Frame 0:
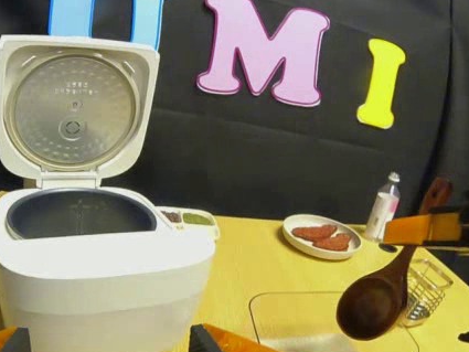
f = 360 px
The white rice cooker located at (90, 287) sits twenty-eight centimetres from the camera.
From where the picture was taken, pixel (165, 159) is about ninety-two centimetres away.
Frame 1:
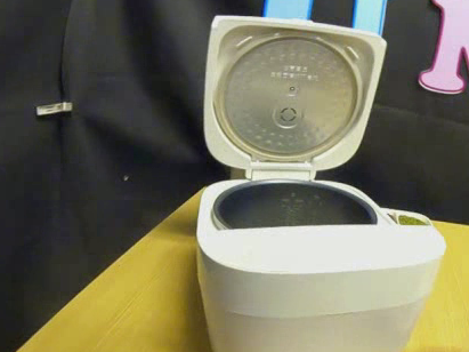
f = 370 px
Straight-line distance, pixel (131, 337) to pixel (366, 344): twenty-nine centimetres.
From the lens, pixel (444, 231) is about seventy-two centimetres away.
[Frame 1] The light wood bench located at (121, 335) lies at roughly forty-one centimetres from the camera.
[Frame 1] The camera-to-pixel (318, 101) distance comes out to fifty-one centimetres.
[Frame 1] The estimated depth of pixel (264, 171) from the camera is fifty-six centimetres.
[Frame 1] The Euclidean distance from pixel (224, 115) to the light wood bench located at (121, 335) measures thirty-six centimetres.
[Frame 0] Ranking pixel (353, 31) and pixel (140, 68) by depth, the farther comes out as pixel (353, 31).
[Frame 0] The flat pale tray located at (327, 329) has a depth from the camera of fifty-two centimetres.
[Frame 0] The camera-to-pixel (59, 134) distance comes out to forty-nine centimetres.
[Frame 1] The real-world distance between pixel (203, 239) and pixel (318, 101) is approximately thirty-two centimetres.
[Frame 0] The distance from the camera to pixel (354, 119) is one hundred two centimetres.
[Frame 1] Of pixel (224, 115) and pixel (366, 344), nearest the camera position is pixel (366, 344).
